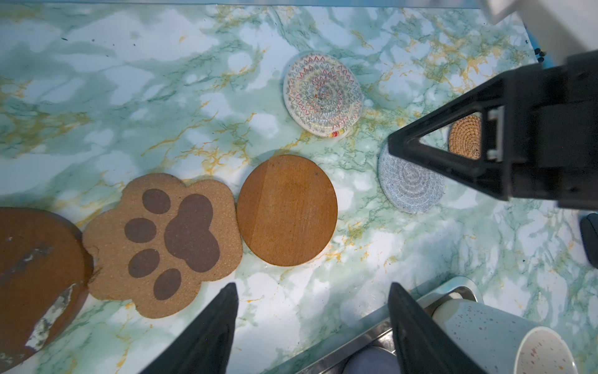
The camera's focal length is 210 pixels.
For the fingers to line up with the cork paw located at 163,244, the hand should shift thirteen centimetres left.
